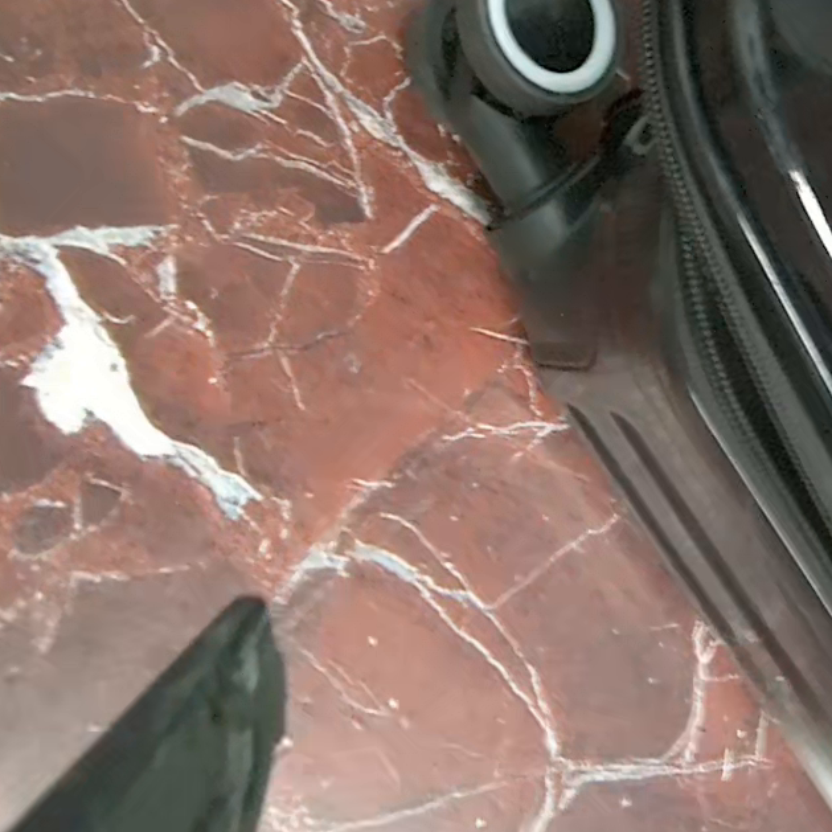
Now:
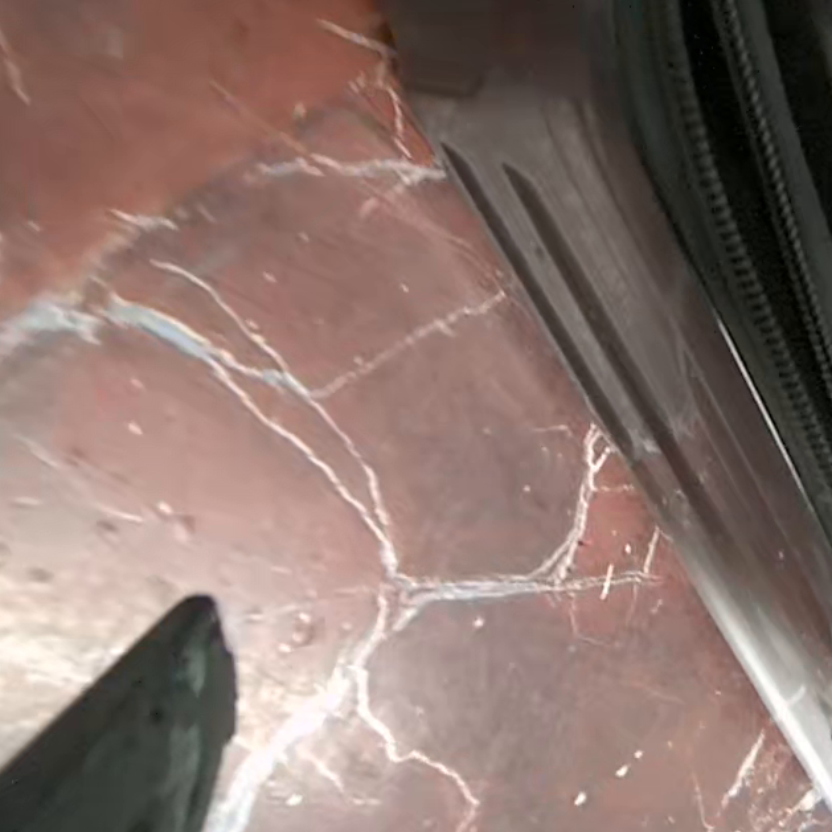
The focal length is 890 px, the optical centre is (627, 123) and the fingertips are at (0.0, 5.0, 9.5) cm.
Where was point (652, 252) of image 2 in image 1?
[719, 469]
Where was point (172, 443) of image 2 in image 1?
[397, 651]
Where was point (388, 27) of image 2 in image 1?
[521, 325]
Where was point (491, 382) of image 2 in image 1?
[614, 590]
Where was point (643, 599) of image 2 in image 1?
[759, 782]
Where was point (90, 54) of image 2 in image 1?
[339, 373]
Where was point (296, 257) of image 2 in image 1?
[470, 500]
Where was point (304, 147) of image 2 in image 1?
[471, 418]
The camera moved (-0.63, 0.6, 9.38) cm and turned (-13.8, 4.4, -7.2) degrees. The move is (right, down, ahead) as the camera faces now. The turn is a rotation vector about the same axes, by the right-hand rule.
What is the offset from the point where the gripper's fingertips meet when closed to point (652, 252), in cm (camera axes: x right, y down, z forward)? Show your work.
Same point in image 1: (719, 469)
Lens distortion: small, but non-square pixels can throw off triangulation
Depth by eye ≈ 13.4 cm
Right of the camera = (x − centre x) × depth ÷ focal length = (652 − 627) × 13.4 ÷ 890 = 0.4 cm
Down from the camera = (y − centre y) × depth ÷ focal length = (252 − 123) × 13.4 ÷ 890 = 1.9 cm
From the fingertips = (right, down, depth) − fingertips = (0.4, 1.9, 13.4) − (0.0, 5.0, 9.5) = (0.4, -3.1, 3.9) cm
Would closing now pinch that exact spot? no
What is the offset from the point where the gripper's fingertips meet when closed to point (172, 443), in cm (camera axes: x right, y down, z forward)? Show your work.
Same point in image 1: (397, 651)
Lens distortion: small
Without the rotation = (397, 651) rotated by (13.8, -4.4, 7.2) degrees = (302, 369)
Disparity in x = 302 − 172 = 130 px
Pixels from centre = 302 − 627 = -325 px
Depth = (focal length × move right − pixels from centre × move ahead) ÷ disparity = (890 × (-0.63) − (-325) × 9.38) ÷ 130 = (-560.7 − (-3048.5)) ÷ 130 = 2487.8 ÷ 130 = 19.1 cm
Right of the camera ≈ -9.7 cm
Down from the camera ≈ 6.5 cm
From the fingertips = (right, down, depth) − fingertips = (-9.7, 6.5, 19.1) − (0.0, 5.0, 9.5) = (-9.7, 1.5, 9.6) cm
Would closing now pinch that exact spot? no
